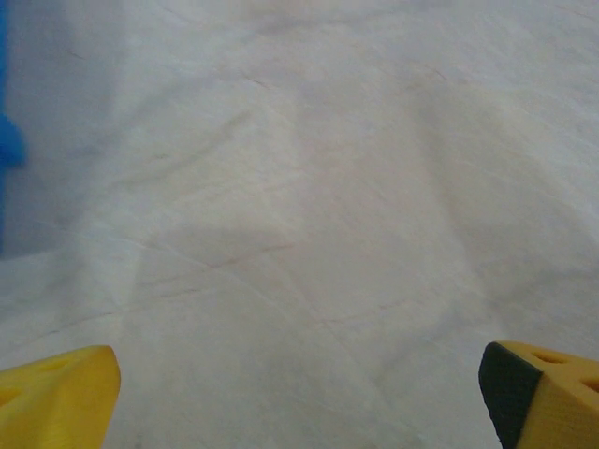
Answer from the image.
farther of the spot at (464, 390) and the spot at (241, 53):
spot at (241, 53)
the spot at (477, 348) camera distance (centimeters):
13.6
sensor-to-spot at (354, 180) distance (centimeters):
16.3
